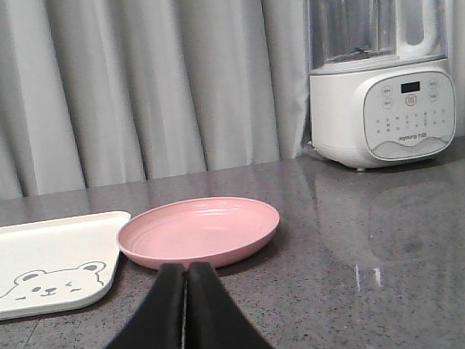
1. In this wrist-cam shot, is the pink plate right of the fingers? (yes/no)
yes
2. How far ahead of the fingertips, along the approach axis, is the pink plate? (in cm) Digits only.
40.2
